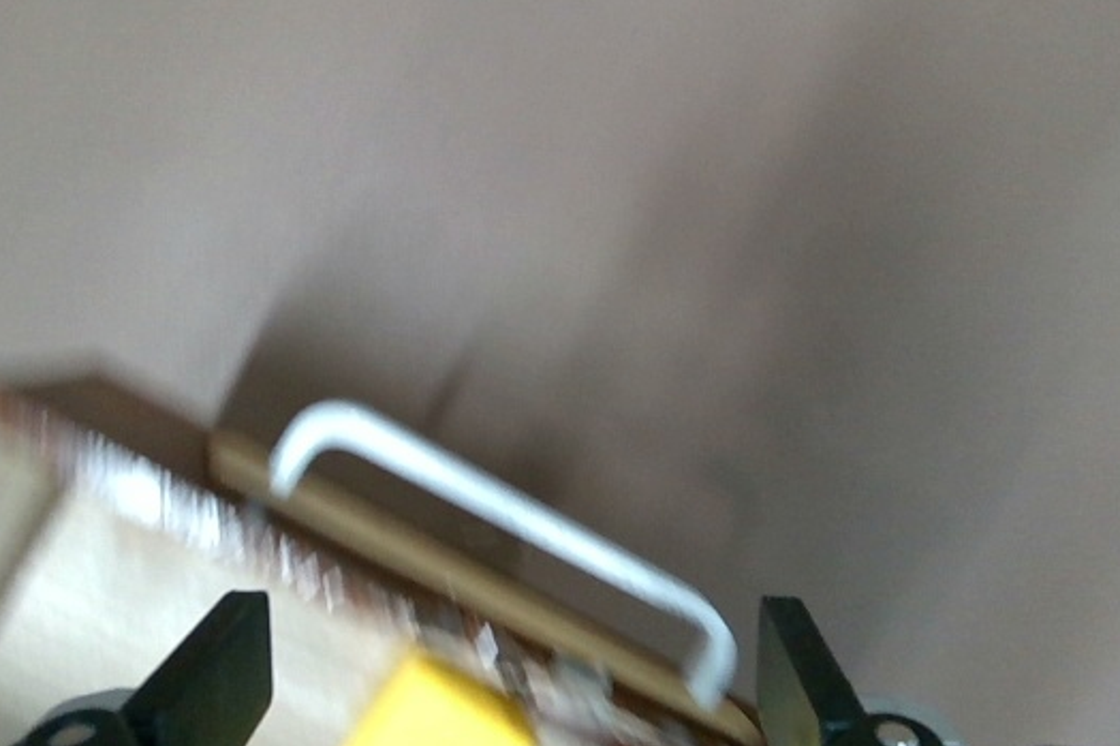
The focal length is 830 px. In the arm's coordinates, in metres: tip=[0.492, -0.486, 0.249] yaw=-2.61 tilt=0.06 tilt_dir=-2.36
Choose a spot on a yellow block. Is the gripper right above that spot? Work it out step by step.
Yellow block: pixel (441, 740)
Going straight down, the gripper lands at: (518, 389)
Offset right in the picture ~ -0.025 m
Offset up in the picture ~ -0.077 m
Picture right, in the arm's axes = (cos(yaw), sin(yaw)) = (cos(-2.61), sin(-2.61)) = (-0.862, -0.507)
Picture up, in the arm's axes = (-sin(yaw), cos(yaw)) = (0.507, -0.862)
Move = offset right * picture right + offset up * picture up = -0.025 * (-0.862, -0.507) + (-0.077) * (0.507, -0.862) = (-0.017, 0.079) m
Goal = tip + move = (0.492, -0.486) + (-0.017, 0.079) = (0.475, -0.407) m
Length of the move = sqrt((-0.017)**2 + 0.079**2) = 0.081 m
Lined up (within 0.02 m)? 0.081 >= 0.02, so no
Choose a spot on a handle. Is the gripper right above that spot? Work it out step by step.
Handle: pixel (345, 426)
Going straight down, the gripper lands at: (518, 389)
Offset right in the picture ~ -0.060 m
Offset up in the picture ~ 0.011 m (measured in the arm's xy plane; from this camera angle, the point appears below the landing spot)
Picture right, in the arm's axes = (cos(yaw), sin(yaw)) = (cos(-2.61), sin(-2.61)) = (-0.862, -0.507)
Picture up, in the arm's axes = (-sin(yaw), cos(yaw)) = (0.507, -0.862)
Move = offset right * picture right + offset up * picture up = -0.060 * (-0.862, -0.507) + 0.011 * (0.507, -0.862) = (0.057, 0.021) m
Goal = tip + move = (0.492, -0.486) + (0.057, 0.021) = (0.549, -0.465) m
Length of the move = sqrt(0.057**2 + 0.021**2) = 0.061 m
Lined up (within 0.02 m)? 0.061 >= 0.02, so no
